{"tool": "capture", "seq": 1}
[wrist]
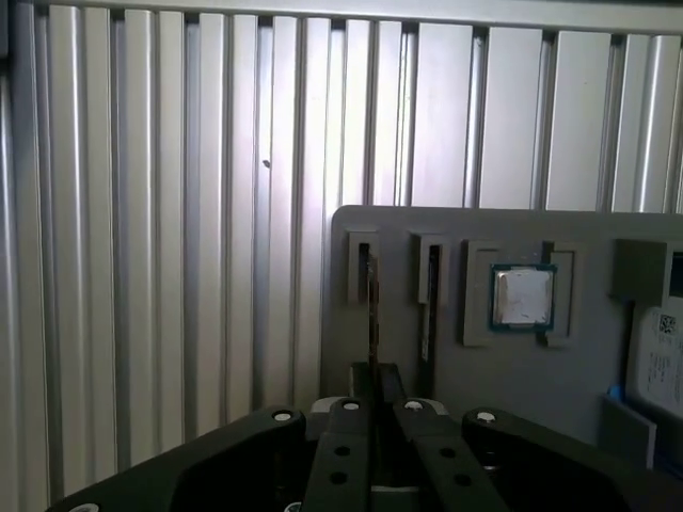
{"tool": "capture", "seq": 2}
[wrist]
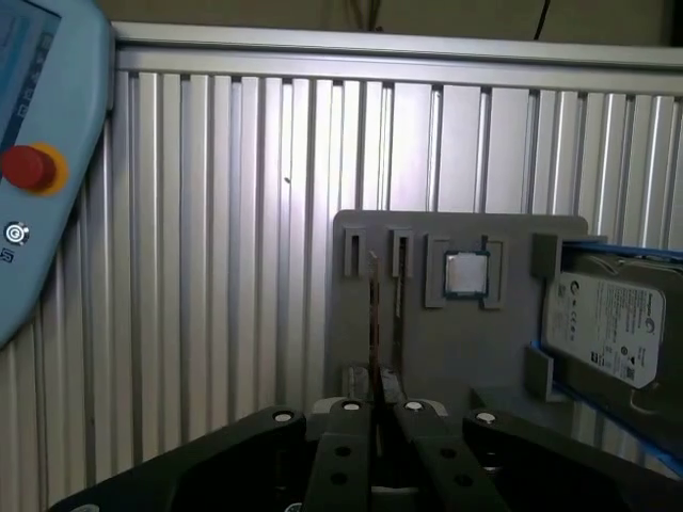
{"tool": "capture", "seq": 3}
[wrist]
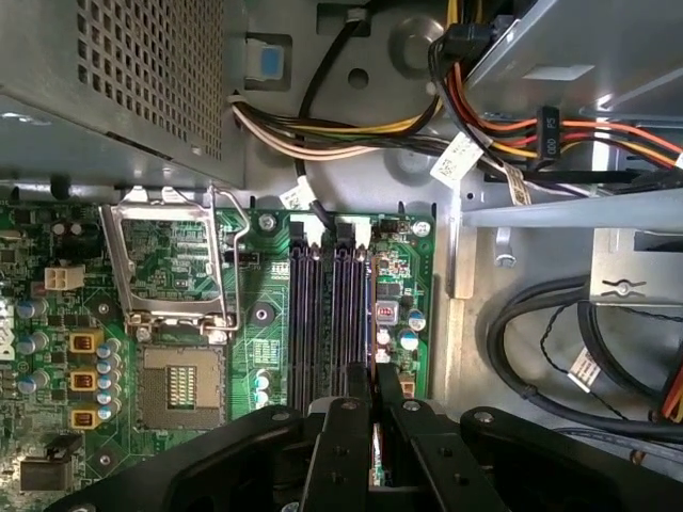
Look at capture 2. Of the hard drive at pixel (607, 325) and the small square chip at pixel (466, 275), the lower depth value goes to the hard drive.
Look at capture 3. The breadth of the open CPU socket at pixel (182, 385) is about 4.1 centimetres.
